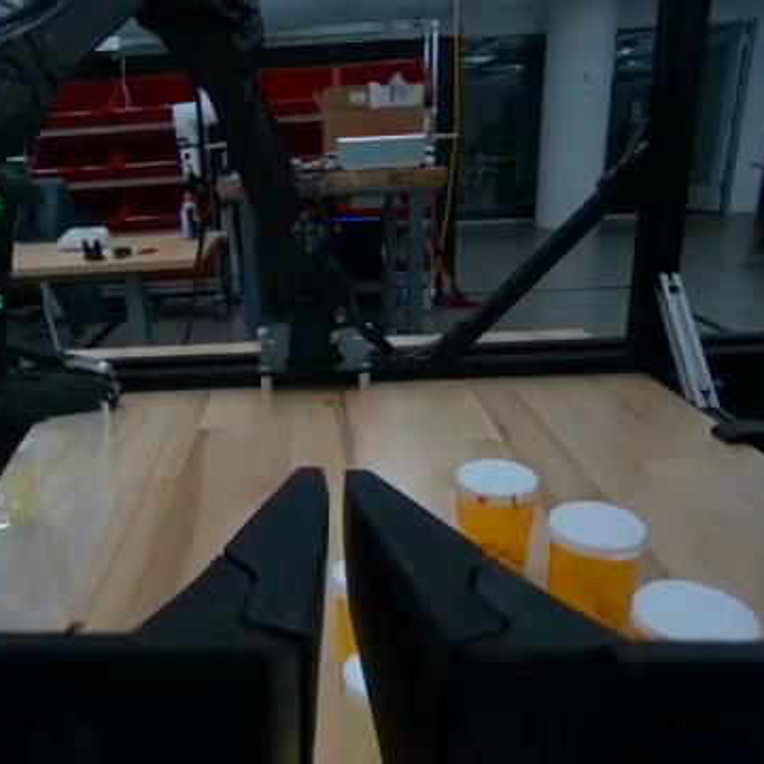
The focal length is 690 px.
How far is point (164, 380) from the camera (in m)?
0.807
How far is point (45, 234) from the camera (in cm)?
304.7
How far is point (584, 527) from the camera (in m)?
0.350
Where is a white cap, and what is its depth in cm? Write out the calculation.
Pixel: (686, 612)
Endpoints: (633, 610), (750, 610)
Apparent size = 750 - 633 = 117 px
Physical size ≈ 4.6 cm
Distance = focal length × physical size / apparent size = 690 × 4.6 / 117 = 27.1 cm
